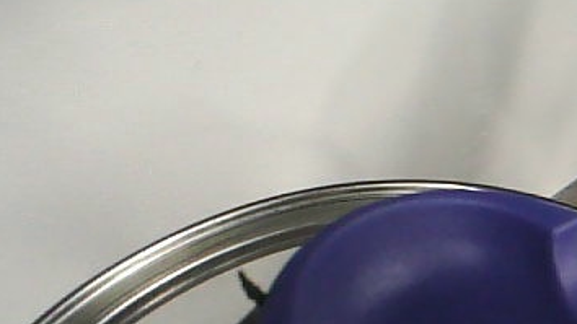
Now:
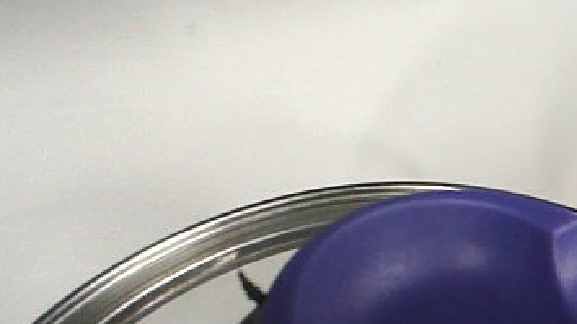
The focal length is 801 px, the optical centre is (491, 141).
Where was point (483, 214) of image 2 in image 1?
moved
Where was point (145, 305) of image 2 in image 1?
moved
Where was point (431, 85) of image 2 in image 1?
[193, 88]
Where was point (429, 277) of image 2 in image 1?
moved
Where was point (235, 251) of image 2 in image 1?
moved
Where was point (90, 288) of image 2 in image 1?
moved
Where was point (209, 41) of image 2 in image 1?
out of view
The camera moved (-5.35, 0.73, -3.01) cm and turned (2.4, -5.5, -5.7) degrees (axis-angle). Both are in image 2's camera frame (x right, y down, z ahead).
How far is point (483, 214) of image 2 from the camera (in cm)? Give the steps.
Match in image 1: it moved, so can't triangulate
Estimated depth ≈ 12.8 cm
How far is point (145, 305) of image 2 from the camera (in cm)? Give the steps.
Match in image 1: it moved, so can't triangulate
Estimated depth ≈ 16.3 cm
